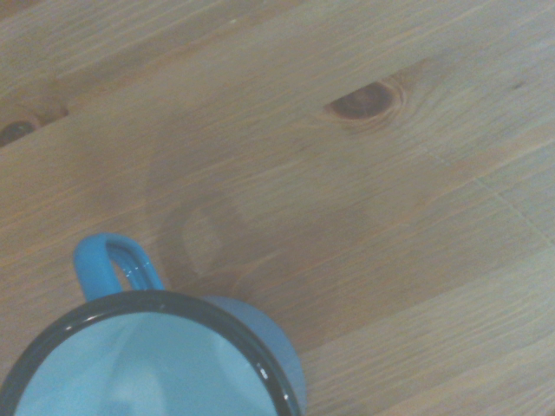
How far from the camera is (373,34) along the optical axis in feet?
0.75

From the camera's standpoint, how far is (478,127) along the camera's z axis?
21.9 centimetres

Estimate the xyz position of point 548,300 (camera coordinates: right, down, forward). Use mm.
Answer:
(108, 34, 209)

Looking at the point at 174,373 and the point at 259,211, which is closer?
the point at 174,373

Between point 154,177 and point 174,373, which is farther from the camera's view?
point 154,177

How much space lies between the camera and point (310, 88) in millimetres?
230

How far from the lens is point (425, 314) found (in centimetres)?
21.3

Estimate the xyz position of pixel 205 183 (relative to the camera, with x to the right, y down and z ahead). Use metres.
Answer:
(-0.031, -0.014, 0.230)

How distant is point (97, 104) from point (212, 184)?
0.07 meters

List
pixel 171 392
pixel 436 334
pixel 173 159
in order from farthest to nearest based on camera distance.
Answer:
1. pixel 173 159
2. pixel 436 334
3. pixel 171 392

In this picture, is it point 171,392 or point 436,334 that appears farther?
point 436,334

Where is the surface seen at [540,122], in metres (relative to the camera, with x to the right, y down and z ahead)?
(0.109, -0.038, 0.217)

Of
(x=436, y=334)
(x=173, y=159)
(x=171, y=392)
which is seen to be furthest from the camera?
(x=173, y=159)

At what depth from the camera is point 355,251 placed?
0.22 m

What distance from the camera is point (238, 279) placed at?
22.4cm

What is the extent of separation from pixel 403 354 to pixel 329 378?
32mm

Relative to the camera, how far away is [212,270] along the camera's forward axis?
22.6 centimetres

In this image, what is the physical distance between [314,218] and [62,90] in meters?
0.13

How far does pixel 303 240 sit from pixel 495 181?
8.2 centimetres

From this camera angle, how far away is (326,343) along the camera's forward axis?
0.22 m

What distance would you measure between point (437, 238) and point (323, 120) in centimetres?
7.0

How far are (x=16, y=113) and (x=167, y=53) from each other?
2.98 inches

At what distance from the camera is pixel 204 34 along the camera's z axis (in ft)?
0.78
